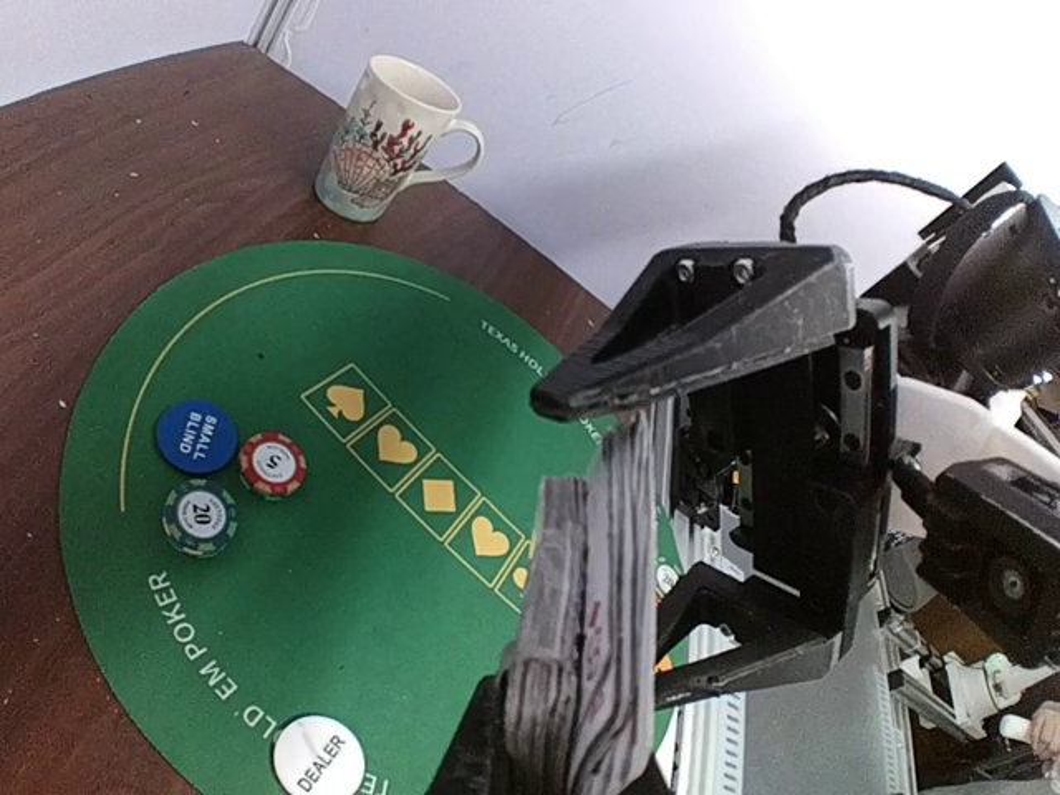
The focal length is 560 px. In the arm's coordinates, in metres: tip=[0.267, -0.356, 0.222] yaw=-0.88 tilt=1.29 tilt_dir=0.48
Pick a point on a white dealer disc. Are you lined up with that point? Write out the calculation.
White dealer disc: pixel (318, 757)
Spot straight below the gripper: (550, 699)
Error right in the image: about 0.007 m, after correcting for the viewing angle (in raw pixels, the point is left of the landing spot)
Error up in the image: about 0.008 m, after correcting for the viewing angle (in raw pixels, the point is below the landing spot)
Image right, in the arm's axes = (cos(yaw), sin(yaw)) = (cos(-0.88), sin(-0.88)) = (0.637, -0.771)
Image up, in the arm's axes = (-sin(yaw), cos(yaw)) = (0.771, 0.637)
Move = error right * image right + error up * image up = 0.007 * (0.637, -0.771) + 0.008 * (0.771, 0.637) = (0.011, 0.000) m
Target = tip + move = (0.267, -0.356) + (0.011, 0.000) = (0.278, -0.356) m
Length of the move = sqrt(0.011^2 + 0.000^2) = 0.011 m
Lined up (within 0.02 m)? 0.011 < 0.02, so yes
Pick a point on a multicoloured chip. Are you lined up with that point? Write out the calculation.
Multicoloured chip: pixel (274, 471)
Spot straight below the gripper: (550, 699)
Error right in the image: about -0.057 m
Error up in the image: about 0.154 m
Image right, in the arm's axes = (cos(yaw), sin(yaw)) = (cos(-0.88), sin(-0.88)) = (0.637, -0.771)
Image up, in the arm's axes = (-sin(yaw), cos(yaw)) = (0.771, 0.637)
Move = error right * image right + error up * image up = -0.057 * (0.637, -0.771) + 0.154 * (0.771, 0.637) = (0.082, 0.142) m
Target = tip + move = (0.267, -0.356) + (0.082, 0.142) = (0.349, -0.214) m
Length of the move = sqrt(0.082^2 + 0.142^2) = 0.164 m
Lined up (within 0.02 m)? 0.164 >= 0.02, so no
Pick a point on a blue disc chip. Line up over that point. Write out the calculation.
Blue disc chip: pixel (196, 434)
Spot straight below the gripper: (550, 699)
Error right in the image: about -0.108 m
Error up in the image: about 0.157 m
Image right, in the arm's axes = (cos(yaw), sin(yaw)) = (cos(-0.88), sin(-0.88)) = (0.637, -0.771)
Image up, in the arm's axes = (-sin(yaw), cos(yaw)) = (0.771, 0.637)
Move = error right * image right + error up * image up = -0.108 * (0.637, -0.771) + 0.157 * (0.771, 0.637) = (0.052, 0.183) m
Target = tip + move = (0.267, -0.356) + (0.052, 0.183) = (0.319, -0.173) m
Length of the move = sqrt(0.052^2 + 0.183^2) = 0.190 m
Lined up to begin with (within 0.02 m)? 0.190 >= 0.02, so no
